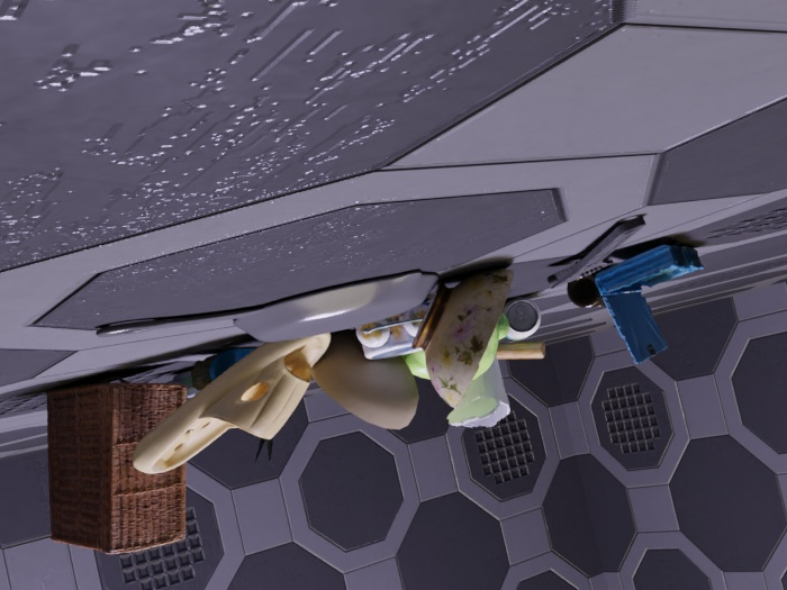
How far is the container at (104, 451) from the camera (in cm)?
118.5
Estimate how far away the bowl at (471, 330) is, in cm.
100.5
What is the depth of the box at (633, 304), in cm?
119.7
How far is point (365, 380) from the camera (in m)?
1.190
